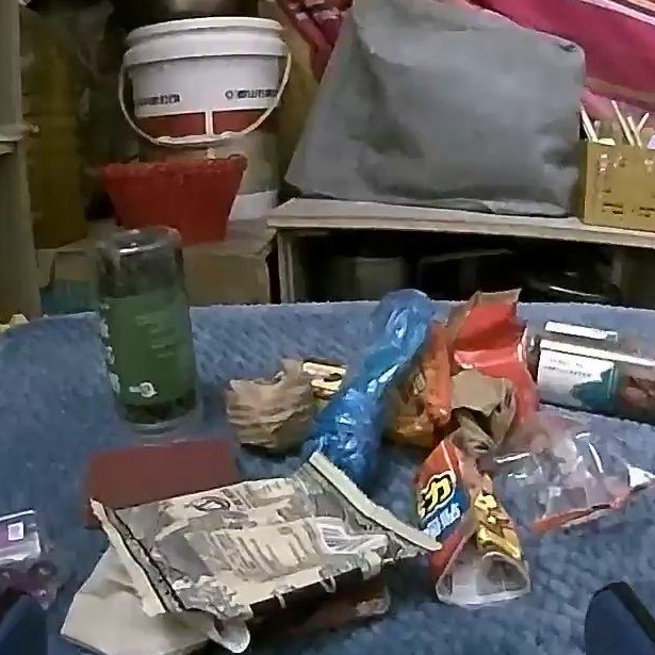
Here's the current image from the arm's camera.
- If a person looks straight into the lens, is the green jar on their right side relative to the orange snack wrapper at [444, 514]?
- Yes.
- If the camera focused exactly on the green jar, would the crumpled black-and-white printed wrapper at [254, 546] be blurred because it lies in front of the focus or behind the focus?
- In front of the focus.
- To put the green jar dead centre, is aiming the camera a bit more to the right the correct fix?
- No.
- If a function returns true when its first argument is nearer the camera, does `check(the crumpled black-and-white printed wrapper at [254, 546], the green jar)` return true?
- Yes.
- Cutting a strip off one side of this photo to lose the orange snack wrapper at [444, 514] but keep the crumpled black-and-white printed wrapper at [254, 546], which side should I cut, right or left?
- Right.
